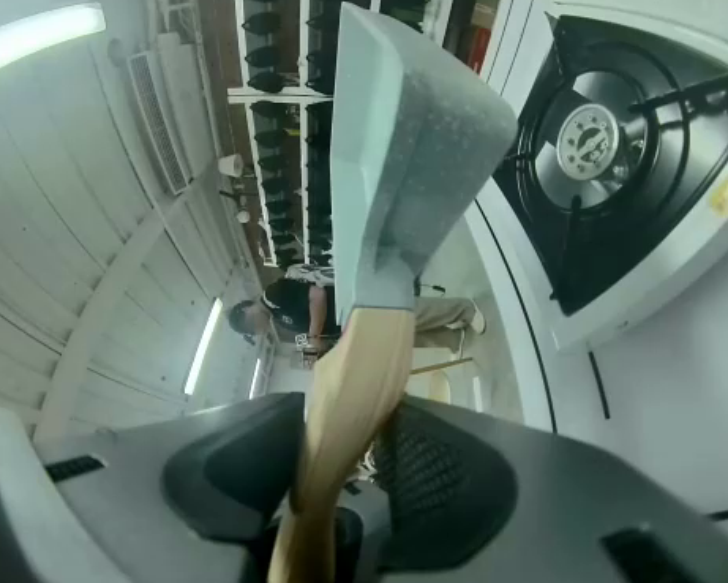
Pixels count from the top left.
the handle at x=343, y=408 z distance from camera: 0.08 meters
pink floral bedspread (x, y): not in the image
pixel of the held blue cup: held blue cup not visible
